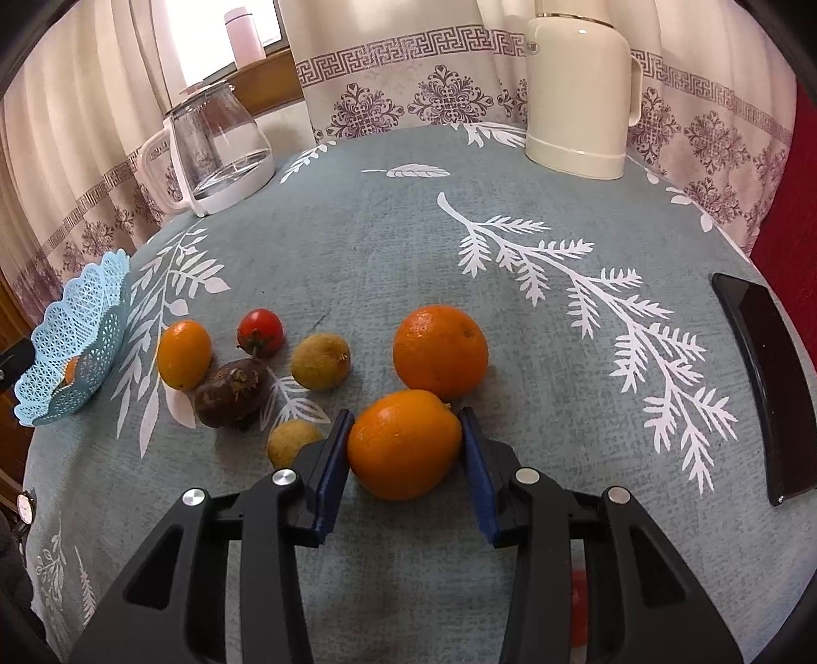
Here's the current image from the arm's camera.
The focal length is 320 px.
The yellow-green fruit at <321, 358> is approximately 1 inch in width.
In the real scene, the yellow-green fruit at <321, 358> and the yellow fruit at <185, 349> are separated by 4 inches, point to point.
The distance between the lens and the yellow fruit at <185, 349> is 6 inches.
